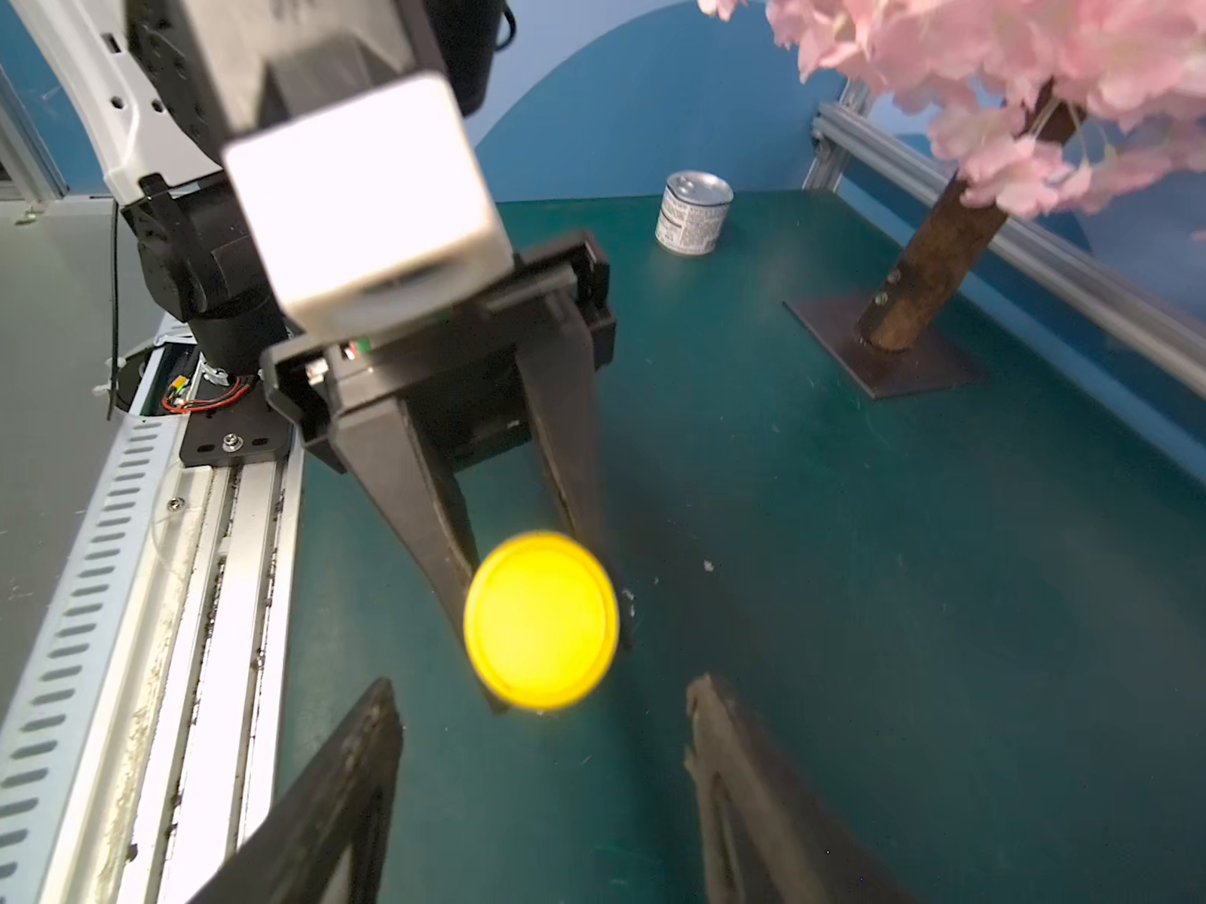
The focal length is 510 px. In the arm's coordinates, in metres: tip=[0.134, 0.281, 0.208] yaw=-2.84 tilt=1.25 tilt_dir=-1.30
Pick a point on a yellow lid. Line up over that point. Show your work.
Yellow lid: pixel (542, 616)
Spot straight below the gripper: (497, 865)
Error right in the picture ≈ 0.001 m
Error up in the picture ≈ 0.017 m
Picture right, in the arm's axes = (cos(yaw), sin(yaw)) = (cos(-2.84), sin(-2.84)) = (-0.955, -0.297)
Picture up, in the arm's axes = (-sin(yaw), cos(yaw)) = (0.297, -0.955)
Move = error right * picture right + error up * picture up = 0.001 * (-0.955, -0.297) + 0.017 * (0.297, -0.955) = (0.004, -0.017) m
Goal = tip + move = (0.134, 0.281) + (0.004, -0.017) = (0.138, 0.264) m
Length of the move = sqrt(0.004^2 + (-0.017)^2) = 0.017 m
Lined up to begin with (within 0.02 m)? 0.017 < 0.02, so yes
